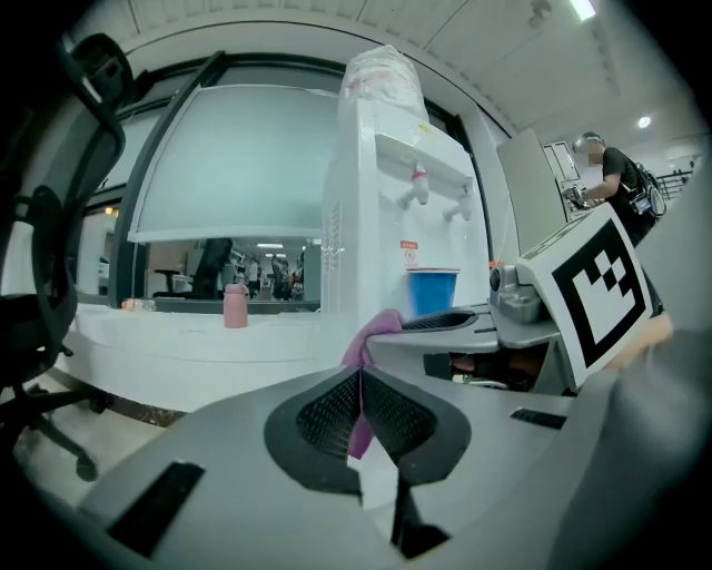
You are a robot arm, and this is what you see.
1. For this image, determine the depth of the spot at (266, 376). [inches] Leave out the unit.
17.0
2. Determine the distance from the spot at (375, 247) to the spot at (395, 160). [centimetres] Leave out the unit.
18.1
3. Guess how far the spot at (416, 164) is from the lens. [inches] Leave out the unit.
8.2
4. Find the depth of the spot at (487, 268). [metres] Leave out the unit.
0.296
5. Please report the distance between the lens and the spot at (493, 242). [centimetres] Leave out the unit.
123.5
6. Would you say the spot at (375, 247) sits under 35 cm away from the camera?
yes
